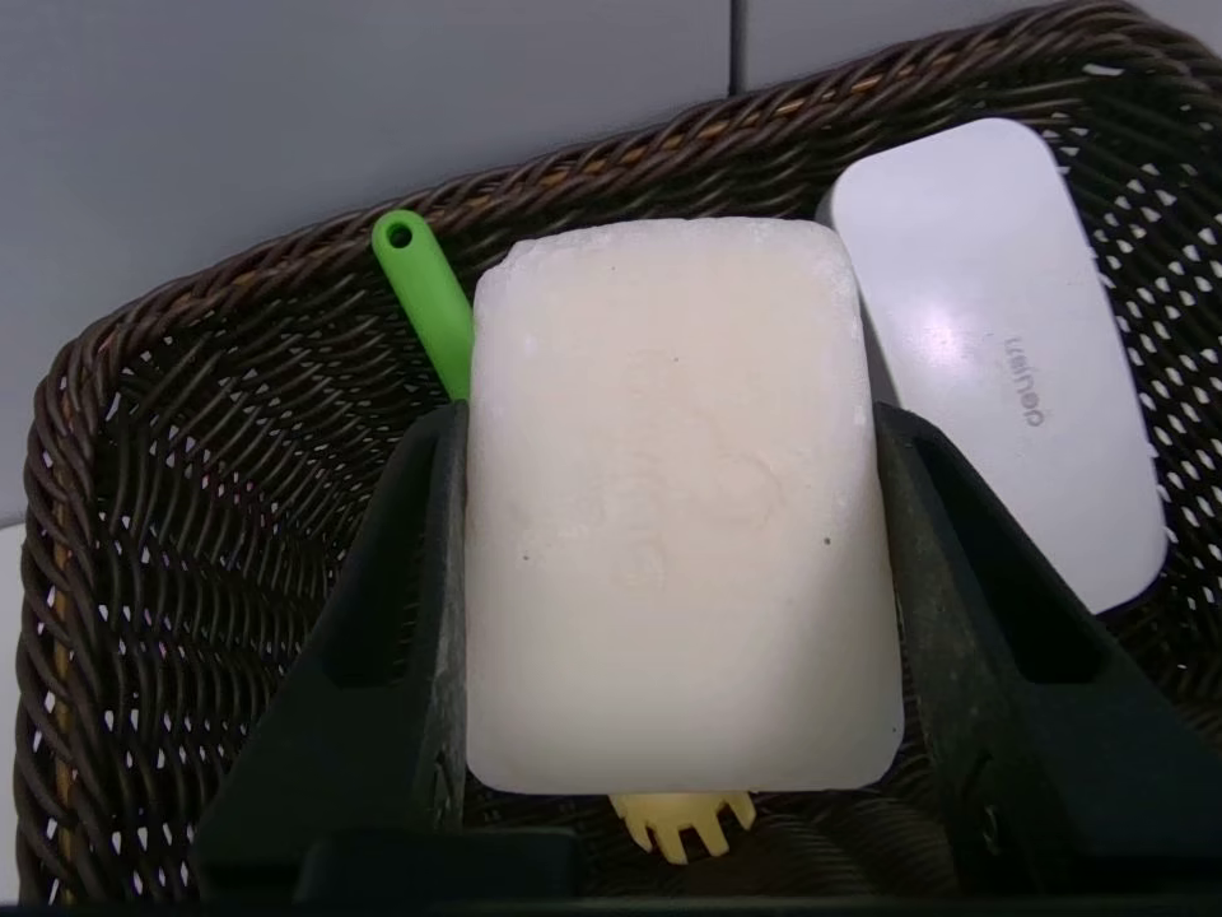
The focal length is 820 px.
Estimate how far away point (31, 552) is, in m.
0.171
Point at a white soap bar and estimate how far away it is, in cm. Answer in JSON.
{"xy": [684, 664], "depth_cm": 10.3}
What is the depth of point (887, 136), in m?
0.215
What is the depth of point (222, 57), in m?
0.178
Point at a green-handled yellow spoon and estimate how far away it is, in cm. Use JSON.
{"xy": [411, 259], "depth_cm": 19.1}
